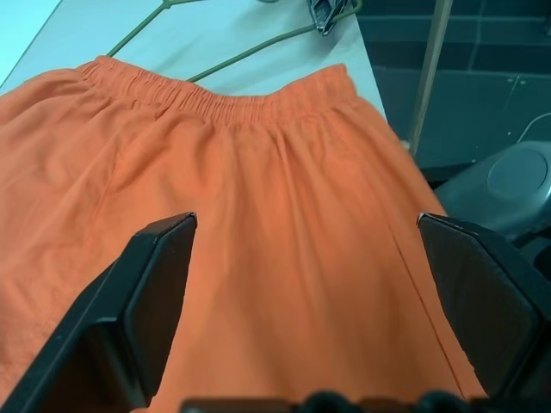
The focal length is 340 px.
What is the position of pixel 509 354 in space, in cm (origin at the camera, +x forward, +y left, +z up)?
(6.5, -4.6, -2.9)

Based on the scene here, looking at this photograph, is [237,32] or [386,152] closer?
[386,152]

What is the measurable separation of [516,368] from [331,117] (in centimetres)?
18.4

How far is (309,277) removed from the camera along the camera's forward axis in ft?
0.554

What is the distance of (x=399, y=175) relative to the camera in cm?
18.6

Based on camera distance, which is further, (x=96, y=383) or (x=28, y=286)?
(x=28, y=286)

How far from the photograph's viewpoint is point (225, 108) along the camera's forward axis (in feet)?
0.803

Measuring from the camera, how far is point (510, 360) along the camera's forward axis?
65mm

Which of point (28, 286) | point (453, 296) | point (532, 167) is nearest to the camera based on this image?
point (453, 296)

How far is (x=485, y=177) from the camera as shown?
37.2 centimetres

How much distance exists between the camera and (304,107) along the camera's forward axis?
234 mm

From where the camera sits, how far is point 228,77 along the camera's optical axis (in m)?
0.294

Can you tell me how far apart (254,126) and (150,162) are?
2.90 inches

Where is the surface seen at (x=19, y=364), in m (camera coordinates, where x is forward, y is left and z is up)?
(0.169, 0.128, -0.080)

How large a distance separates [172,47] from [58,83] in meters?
0.116

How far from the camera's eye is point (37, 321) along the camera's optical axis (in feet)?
0.593

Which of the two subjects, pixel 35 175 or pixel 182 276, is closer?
pixel 182 276

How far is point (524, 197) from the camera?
1.074 ft

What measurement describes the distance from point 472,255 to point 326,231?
0.343ft

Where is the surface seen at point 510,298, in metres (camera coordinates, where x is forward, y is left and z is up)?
(0.064, -0.045, -0.018)

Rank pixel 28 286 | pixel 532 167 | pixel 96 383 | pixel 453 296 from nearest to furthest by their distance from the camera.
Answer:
pixel 96 383
pixel 453 296
pixel 28 286
pixel 532 167

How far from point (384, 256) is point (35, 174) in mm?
229
